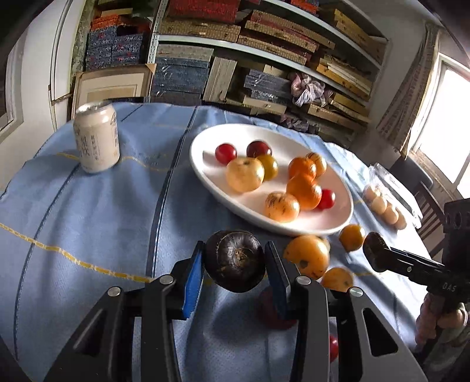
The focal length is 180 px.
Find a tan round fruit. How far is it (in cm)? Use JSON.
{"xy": [281, 206], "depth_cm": 18.1}
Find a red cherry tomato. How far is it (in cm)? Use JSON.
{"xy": [226, 153], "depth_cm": 24.8}
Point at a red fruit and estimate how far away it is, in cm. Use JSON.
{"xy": [258, 147], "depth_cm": 26.3}
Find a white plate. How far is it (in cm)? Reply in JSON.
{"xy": [323, 222], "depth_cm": 22.2}
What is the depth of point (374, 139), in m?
1.254
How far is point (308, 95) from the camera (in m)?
1.105
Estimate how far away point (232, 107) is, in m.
1.246
